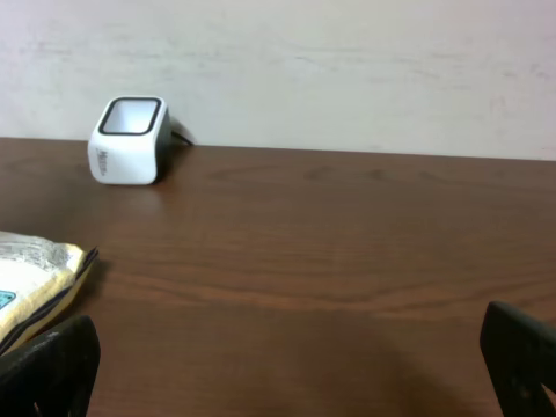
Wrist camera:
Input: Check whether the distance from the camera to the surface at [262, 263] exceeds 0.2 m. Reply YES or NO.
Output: YES
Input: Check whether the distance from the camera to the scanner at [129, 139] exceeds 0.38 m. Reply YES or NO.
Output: YES
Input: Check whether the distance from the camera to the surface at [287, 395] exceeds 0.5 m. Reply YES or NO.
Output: NO
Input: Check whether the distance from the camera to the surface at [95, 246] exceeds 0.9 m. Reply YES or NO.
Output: NO
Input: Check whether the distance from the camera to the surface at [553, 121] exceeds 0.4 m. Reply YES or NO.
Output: YES
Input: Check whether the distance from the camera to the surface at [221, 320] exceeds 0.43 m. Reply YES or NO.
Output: NO
